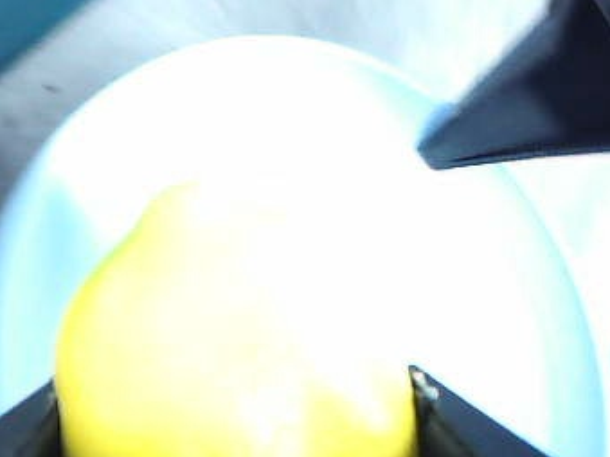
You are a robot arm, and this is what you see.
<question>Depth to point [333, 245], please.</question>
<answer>4.6 in</answer>
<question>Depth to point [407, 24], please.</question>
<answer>17.7 in</answer>
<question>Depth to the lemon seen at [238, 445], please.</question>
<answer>3.8 in</answer>
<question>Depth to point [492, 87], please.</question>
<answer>10.0 in</answer>
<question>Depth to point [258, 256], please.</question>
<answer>4.3 in</answer>
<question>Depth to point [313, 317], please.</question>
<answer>4.2 in</answer>
